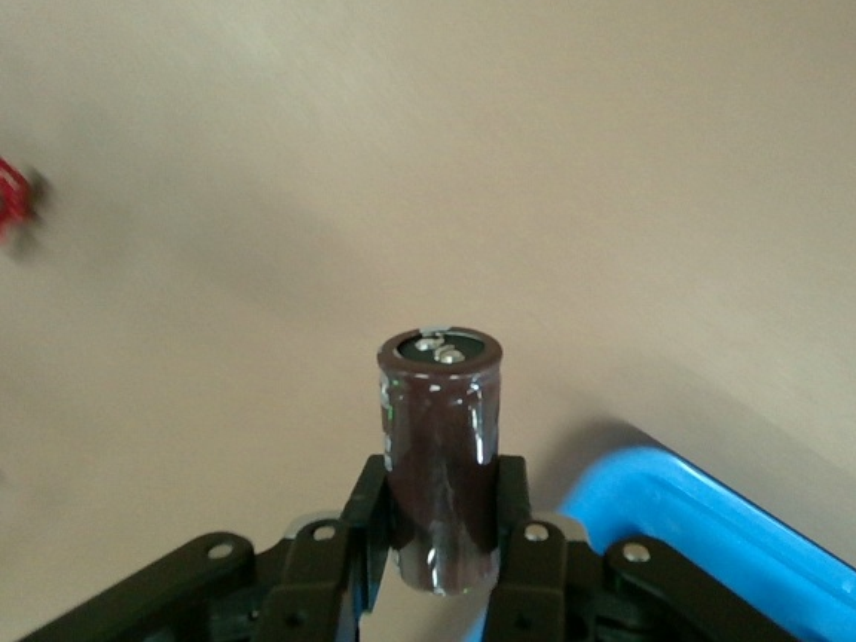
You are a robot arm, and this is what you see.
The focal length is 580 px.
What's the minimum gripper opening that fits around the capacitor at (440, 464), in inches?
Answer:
1.1in.
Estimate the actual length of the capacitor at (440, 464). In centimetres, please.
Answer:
6.9cm.
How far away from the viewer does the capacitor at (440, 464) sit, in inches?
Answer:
5.6in.
